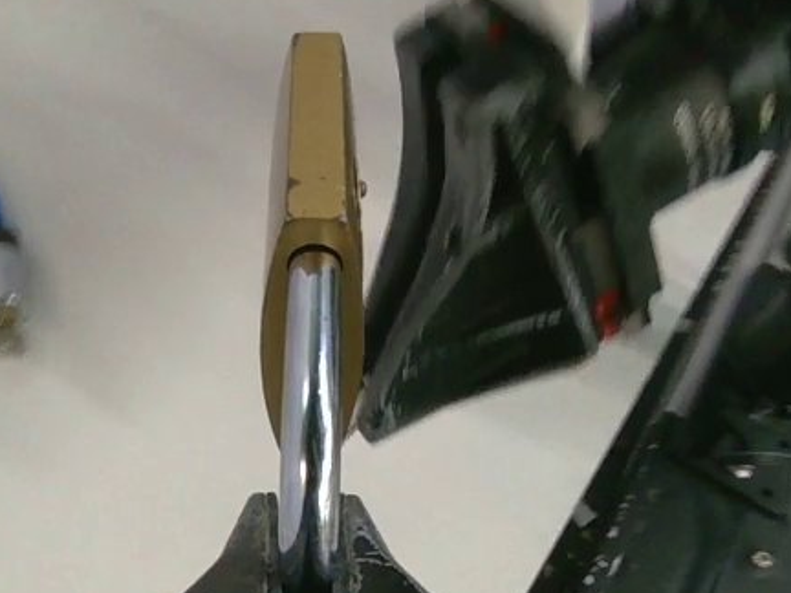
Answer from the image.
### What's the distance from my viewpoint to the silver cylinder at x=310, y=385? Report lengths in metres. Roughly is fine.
about 0.10 m

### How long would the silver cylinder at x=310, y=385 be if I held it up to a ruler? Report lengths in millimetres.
about 46 mm

